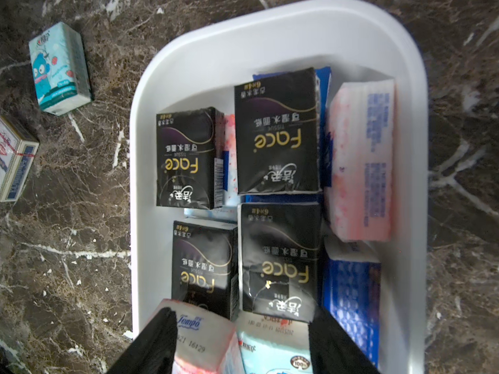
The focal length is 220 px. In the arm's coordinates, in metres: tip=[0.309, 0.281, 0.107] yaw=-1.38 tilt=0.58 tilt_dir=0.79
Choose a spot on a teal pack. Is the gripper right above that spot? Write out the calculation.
Teal pack: pixel (56, 52)
Going straight down, the gripper lands at: (263, 282)
Offset right in the image ≈ -0.226 m
Offset up in the image ≈ 0.182 m
Image right, in the arm's axes = (cos(yaw), sin(yaw)) = (cos(-1.38), sin(-1.38)) = (0.190, -0.982)
Image up, in the arm's axes = (-sin(yaw), cos(yaw)) = (0.982, 0.190)
Move = offset right × image right + offset up × image up = -0.226 × (0.190, -0.982) + 0.182 × (0.982, 0.190) = (0.136, 0.257) m
Target = tip + move = (0.309, 0.281) + (0.136, 0.257) = (0.445, 0.538) m
Distance to move = √(0.136² + 0.257²) = 0.291 m
Lined up (within 0.02 m)? 0.291 ≥ 0.02, so no
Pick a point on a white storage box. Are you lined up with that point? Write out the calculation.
White storage box: pixel (340, 32)
Going straight down, the gripper lands at: (263, 282)
Offset right in the image ≈ 0.041 m
Offset up in the image ≈ 0.126 m
Image right, in the arm's axes = (cos(yaw), sin(yaw)) = (cos(-1.38), sin(-1.38)) = (0.190, -0.982)
Image up, in the arm's axes = (-sin(yaw), cos(yaw)) = (0.982, 0.190)
Move = offset right × image right + offset up × image up = 0.041 × (0.190, -0.982) + 0.126 × (0.982, 0.190) = (0.132, -0.016) m
Target = tip + move = (0.309, 0.281) + (0.132, -0.016) = (0.441, 0.265) m
Distance to move = √(0.132² + (-0.016)²) = 0.133 m
Lined up (within 0.02 m)? 0.133 ≥ 0.02, so no
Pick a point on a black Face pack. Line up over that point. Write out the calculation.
Black Face pack: pixel (277, 103)
Going straight down, the gripper lands at: (263, 282)
Offset right in the image ≈ 0.009 m
Offset up in the image ≈ 0.095 m
Image right, in the arm's axes = (cos(yaw), sin(yaw)) = (cos(-1.38), sin(-1.38)) = (0.190, -0.982)
Image up, in the arm's axes = (-sin(yaw), cos(yaw)) = (0.982, 0.190)
Move = offset right × image right + offset up × image up = 0.009 × (0.190, -0.982) + 0.095 × (0.982, 0.190) = (0.095, 0.009) m
Target = tip + move = (0.309, 0.281) + (0.095, 0.009) = (0.404, 0.290) m
Distance to move = √(0.095² + 0.009²) = 0.095 m
Lined up before moving (within 0.02 m)? 0.095 ≥ 0.02, so no
